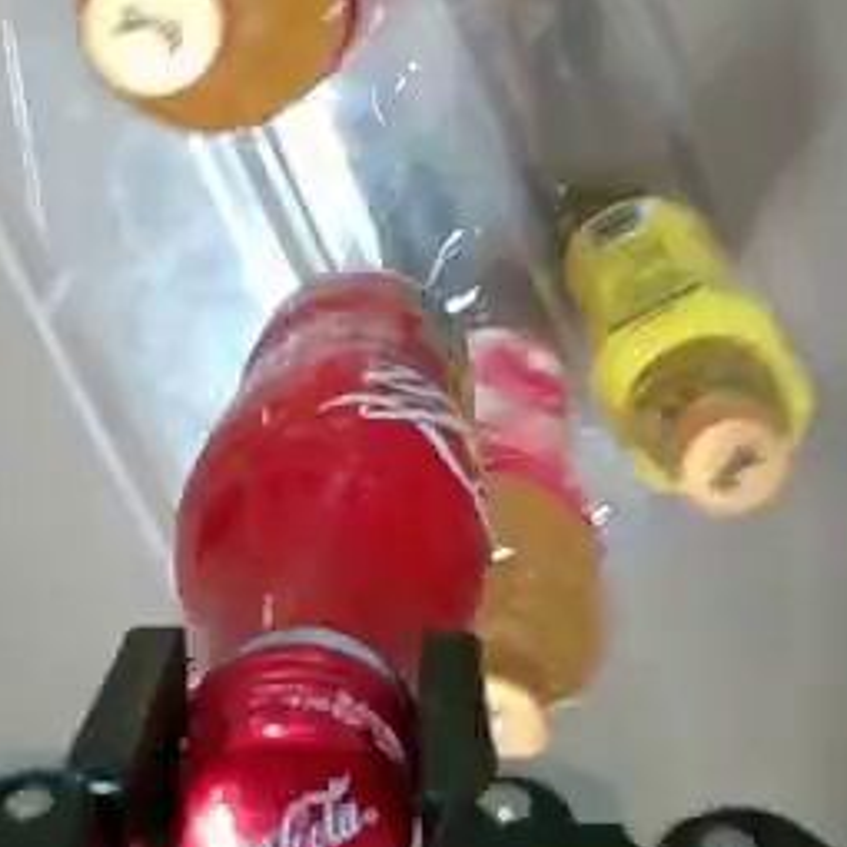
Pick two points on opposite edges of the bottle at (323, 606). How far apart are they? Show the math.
Physical size ≈ 4.0 cm
Edges: (184, 606), (476, 606)
Apparent size = 476 - 184 = 292 px
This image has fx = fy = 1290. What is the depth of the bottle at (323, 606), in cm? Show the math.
Depth = focal length * physical size / apparent size = 1290 * 4.0 / 292 = 17.7 cm
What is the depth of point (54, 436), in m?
0.626
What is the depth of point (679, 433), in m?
0.372
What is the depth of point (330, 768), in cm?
12.7
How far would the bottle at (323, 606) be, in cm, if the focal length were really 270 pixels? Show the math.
Depth = focal length * physical size / apparent size = 270 * 4.0 / 292 = 3.7 cm
